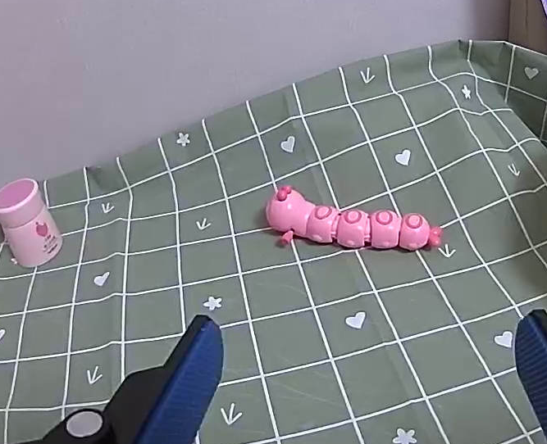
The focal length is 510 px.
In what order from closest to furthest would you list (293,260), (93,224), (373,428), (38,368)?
(373,428) → (38,368) → (293,260) → (93,224)

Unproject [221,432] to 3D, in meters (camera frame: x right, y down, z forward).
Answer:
(-0.036, 0.130, 0.296)

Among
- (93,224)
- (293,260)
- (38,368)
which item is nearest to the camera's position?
(38,368)

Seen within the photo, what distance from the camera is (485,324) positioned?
331mm

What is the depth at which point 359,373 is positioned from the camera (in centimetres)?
31.7

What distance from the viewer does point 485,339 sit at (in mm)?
320

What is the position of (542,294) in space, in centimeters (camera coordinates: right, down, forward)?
(20.0, 5.7, 34.0)

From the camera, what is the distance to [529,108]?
46.8 cm

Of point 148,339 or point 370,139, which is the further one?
point 370,139

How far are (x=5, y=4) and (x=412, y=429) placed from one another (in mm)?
474

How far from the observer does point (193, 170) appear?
1.604 ft

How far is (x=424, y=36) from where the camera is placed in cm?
47.6

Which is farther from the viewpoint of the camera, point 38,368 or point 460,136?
point 460,136

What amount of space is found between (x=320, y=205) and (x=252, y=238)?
2.54 inches

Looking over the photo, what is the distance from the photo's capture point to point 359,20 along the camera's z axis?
0.457 m

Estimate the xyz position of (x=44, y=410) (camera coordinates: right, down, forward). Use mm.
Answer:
(-166, 131, 315)

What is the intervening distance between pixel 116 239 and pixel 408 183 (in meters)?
0.268

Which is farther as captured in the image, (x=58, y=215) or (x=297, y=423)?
(x=58, y=215)

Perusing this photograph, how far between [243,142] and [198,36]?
11.0cm

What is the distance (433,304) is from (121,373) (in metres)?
0.229

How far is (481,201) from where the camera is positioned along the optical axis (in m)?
0.400

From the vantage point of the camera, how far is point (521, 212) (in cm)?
38.8
